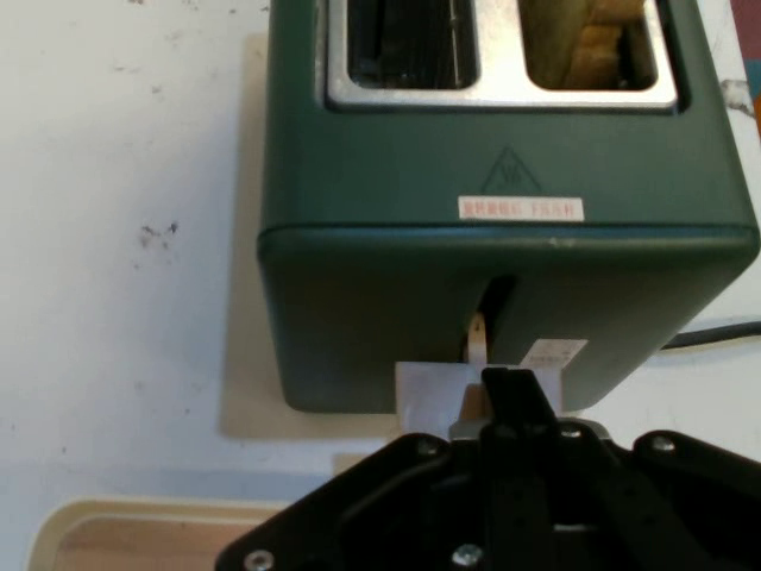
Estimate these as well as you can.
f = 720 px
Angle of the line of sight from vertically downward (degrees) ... 24
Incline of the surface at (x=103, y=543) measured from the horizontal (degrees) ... 2
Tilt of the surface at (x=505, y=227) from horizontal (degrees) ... 12
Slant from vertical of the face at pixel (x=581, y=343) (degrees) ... 0
